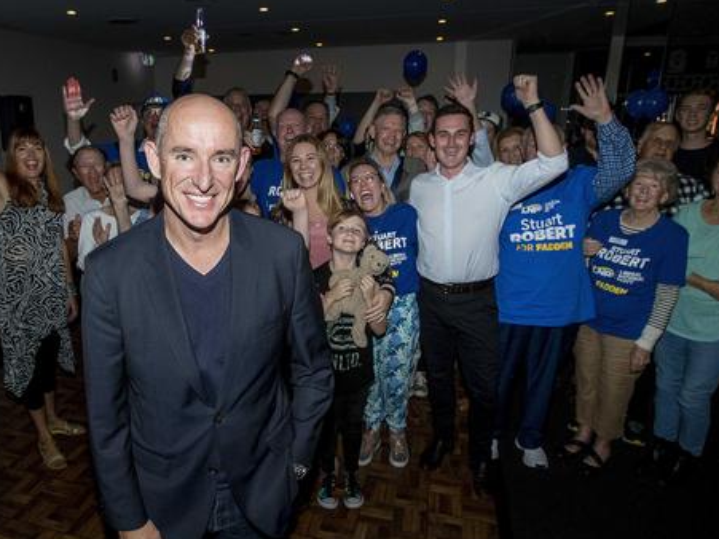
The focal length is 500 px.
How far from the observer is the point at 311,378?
1545mm

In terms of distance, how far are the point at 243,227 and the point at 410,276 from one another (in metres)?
1.31

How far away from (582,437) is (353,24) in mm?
6576

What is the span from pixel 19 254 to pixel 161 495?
179 centimetres

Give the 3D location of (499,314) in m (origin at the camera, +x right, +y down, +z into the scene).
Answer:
(0.72, 0.23, 2.59)

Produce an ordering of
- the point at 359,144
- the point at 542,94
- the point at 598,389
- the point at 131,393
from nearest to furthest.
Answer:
the point at 131,393
the point at 598,389
the point at 359,144
the point at 542,94

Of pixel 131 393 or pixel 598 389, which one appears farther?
pixel 598 389

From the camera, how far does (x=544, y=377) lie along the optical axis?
2.67 m

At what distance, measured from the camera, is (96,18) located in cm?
615

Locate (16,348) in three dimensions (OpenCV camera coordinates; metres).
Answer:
(-1.81, 0.42, 2.59)

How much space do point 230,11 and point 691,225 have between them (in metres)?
5.81

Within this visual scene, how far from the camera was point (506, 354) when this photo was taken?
2657 mm

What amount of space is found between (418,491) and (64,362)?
216 cm

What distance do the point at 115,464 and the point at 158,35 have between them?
8.28 meters

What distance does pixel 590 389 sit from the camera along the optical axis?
109 inches

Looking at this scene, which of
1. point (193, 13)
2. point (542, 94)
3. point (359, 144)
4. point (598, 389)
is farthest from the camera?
point (542, 94)

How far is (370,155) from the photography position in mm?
3747

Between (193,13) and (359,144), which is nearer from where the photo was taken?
(359,144)

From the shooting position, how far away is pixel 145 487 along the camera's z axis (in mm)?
1378

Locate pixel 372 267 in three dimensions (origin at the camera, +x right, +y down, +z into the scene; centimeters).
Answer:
(5, -1, 220)

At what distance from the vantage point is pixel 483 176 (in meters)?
2.44

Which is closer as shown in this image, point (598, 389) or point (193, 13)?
point (598, 389)

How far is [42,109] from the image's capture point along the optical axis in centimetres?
746
